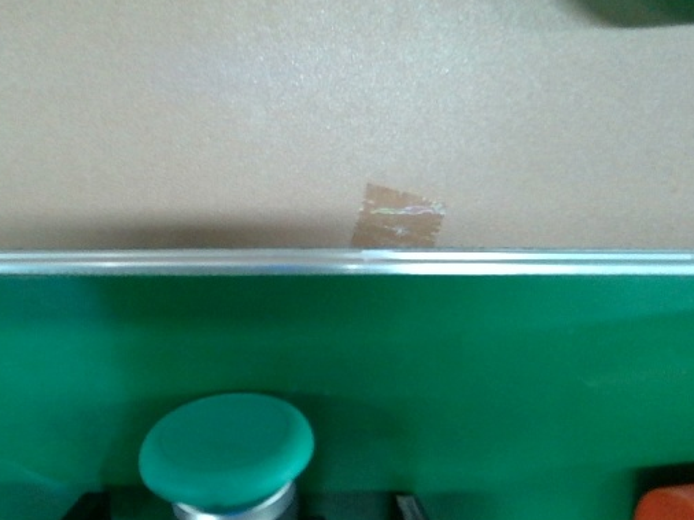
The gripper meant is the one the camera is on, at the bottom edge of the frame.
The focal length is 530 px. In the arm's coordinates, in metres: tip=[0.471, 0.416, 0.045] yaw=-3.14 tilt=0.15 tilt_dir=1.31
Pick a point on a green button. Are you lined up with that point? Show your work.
Green button: at (226, 457)
Spot straight below the gripper: (255, 513)
Offset right in the picture ≈ -0.002 m
Offset up in the picture ≈ 0.039 m
Picture right, in the arm's axes = (cos(yaw), sin(yaw)) = (cos(-3.14), sin(-3.14)) = (-1.000, -0.002)
Picture up, in the arm's axes = (-sin(yaw), cos(yaw)) = (0.002, -1.000)
Move = offset right × picture right + offset up × picture up = -0.002 × (-1.000, -0.002) + 0.039 × (0.002, -1.000) = (0.002, -0.039) m
Goal = tip + move = (0.471, 0.416) + (0.002, -0.039) = (0.473, 0.377) m
Distance to move = √(0.002² + (-0.039)²) = 0.039 m
Lined up (within 0.02 m)? 0.039 ≥ 0.02, so no
